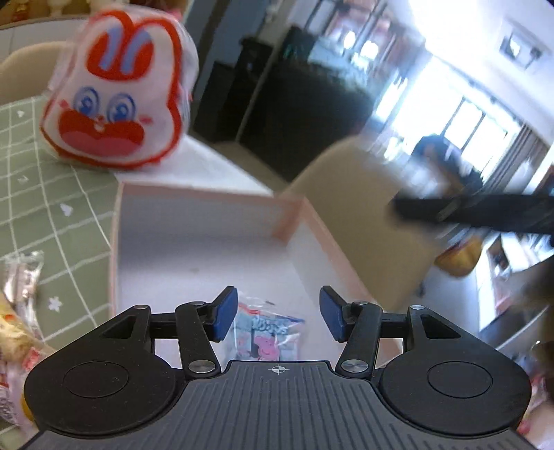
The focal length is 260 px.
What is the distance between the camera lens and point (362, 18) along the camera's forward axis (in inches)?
84.43

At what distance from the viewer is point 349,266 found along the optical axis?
23.1 centimetres

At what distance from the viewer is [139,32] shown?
192 millimetres

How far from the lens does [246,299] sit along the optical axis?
0.788 ft

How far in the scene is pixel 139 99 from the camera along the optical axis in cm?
23.9

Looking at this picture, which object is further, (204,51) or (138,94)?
(204,51)

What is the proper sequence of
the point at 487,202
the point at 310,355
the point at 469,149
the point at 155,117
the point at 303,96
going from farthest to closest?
the point at 469,149 > the point at 303,96 > the point at 155,117 > the point at 310,355 > the point at 487,202

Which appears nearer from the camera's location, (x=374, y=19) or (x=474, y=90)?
(x=374, y=19)

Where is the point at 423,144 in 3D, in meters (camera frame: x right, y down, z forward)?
(1.160, -0.677, 1.754)

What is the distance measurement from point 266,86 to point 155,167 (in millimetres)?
2033

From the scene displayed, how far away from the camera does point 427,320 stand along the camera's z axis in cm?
8.1

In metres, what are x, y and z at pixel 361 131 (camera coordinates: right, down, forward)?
(0.588, -0.692, 1.675)

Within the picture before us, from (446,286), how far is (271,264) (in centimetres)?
252.5

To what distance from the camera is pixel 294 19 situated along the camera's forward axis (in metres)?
1.655

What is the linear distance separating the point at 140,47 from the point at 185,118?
115mm

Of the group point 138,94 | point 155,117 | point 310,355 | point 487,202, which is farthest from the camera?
point 155,117

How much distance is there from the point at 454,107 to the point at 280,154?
303.6 centimetres

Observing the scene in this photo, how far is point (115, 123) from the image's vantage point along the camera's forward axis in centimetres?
24.2

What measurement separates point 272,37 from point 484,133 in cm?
346.4

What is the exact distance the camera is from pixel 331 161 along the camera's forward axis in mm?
626

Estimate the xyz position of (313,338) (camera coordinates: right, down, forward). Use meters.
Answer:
(0.034, 0.104, 0.231)

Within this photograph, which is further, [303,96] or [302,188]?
[303,96]

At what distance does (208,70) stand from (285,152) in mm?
1412
